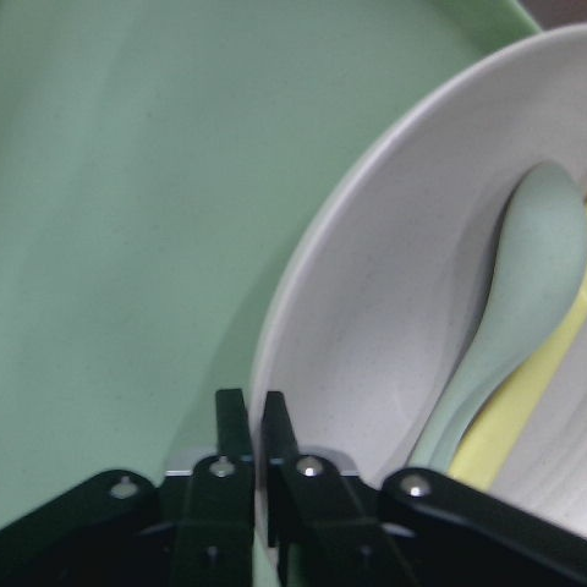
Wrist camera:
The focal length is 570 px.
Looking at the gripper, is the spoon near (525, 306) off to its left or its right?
Right

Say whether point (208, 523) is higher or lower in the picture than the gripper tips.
Lower

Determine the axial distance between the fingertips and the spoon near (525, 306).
About 22 millimetres

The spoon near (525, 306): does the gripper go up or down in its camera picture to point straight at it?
Up

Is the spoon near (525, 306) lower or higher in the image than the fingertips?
Higher

